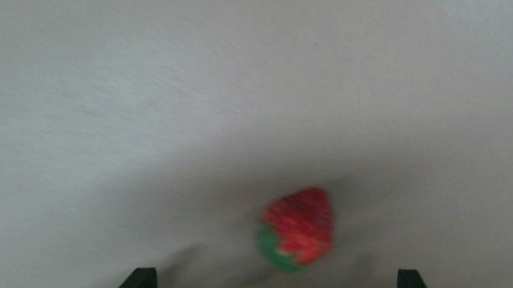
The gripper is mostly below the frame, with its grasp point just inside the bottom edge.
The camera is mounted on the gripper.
fingertip distance (the small red strawberry):
0.9 inches
